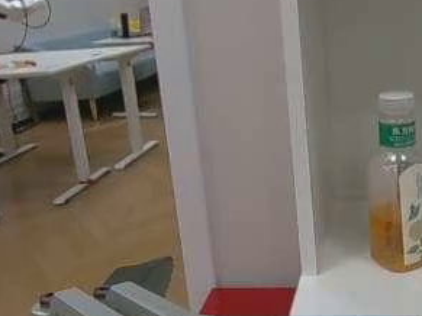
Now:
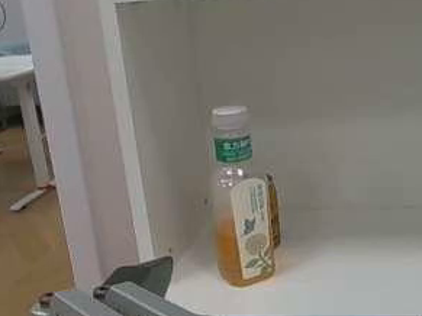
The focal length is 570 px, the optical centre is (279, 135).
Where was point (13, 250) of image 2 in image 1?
[62, 243]
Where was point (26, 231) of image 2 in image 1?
[72, 224]
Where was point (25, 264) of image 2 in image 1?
[76, 257]
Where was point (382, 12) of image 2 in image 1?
out of view
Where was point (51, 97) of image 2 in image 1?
[172, 86]
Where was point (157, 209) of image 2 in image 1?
[314, 195]
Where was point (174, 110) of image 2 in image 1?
[319, 97]
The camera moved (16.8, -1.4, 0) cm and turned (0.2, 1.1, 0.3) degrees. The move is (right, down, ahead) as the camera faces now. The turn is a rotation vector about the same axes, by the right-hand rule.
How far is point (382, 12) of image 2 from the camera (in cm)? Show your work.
In image 1: out of view, so can't triangulate
Depth by eye ≈ 75.0 cm
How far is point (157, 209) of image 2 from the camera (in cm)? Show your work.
In image 1: (314, 195)
Lens distortion: small
With the camera's turn undone = (314, 195) rotated by (-0.2, -1.1, -0.3) degrees = (303, 197)
Disparity in x = 303 − 157 = 146 px
Pixels from centre = 303 − 279 = 24 px
Depth = (focal length × move right − pixels from centre × move ahead) / disparity = (570 × 16.8 − 24 × 0) / 146 = (9576 − 0) / 146 = 9576 / 146 = 65.6 cm
